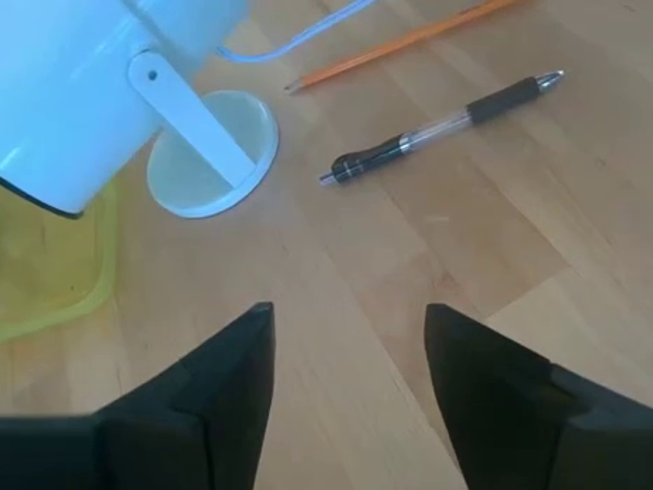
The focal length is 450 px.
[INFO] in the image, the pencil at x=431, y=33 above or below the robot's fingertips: above
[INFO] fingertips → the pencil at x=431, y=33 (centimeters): 26.1
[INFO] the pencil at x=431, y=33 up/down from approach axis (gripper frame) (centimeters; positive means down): -8.6
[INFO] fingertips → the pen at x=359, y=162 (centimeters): 17.7
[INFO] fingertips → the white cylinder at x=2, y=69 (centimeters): 18.4
